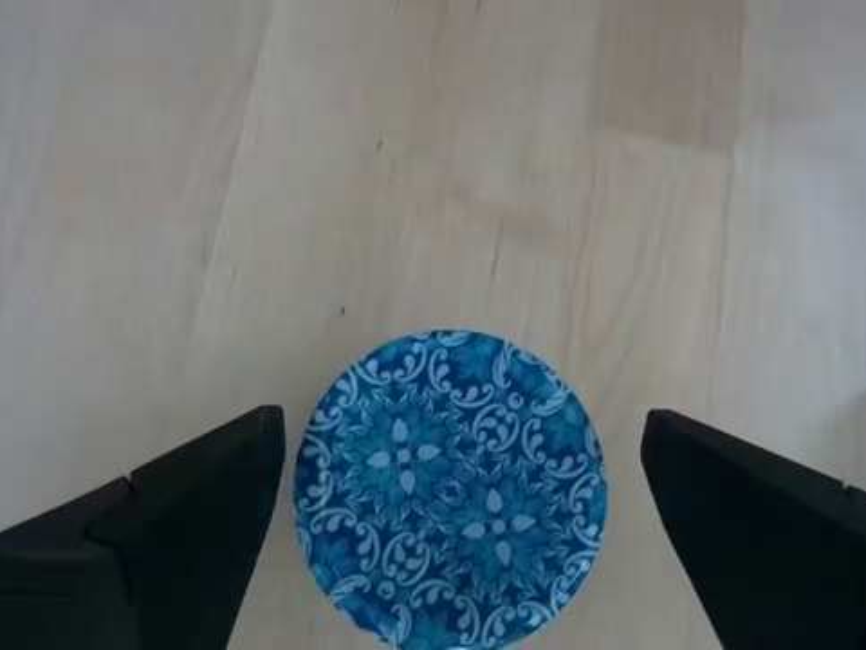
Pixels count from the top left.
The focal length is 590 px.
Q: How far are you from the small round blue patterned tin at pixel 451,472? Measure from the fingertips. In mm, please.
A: Around 9 mm.
